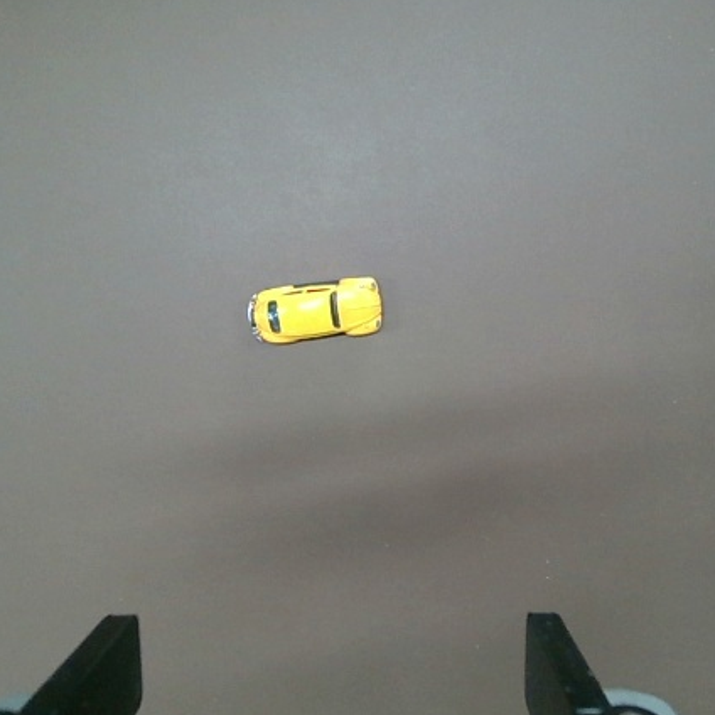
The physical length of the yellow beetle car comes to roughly 4 inches.
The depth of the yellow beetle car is 21 inches.
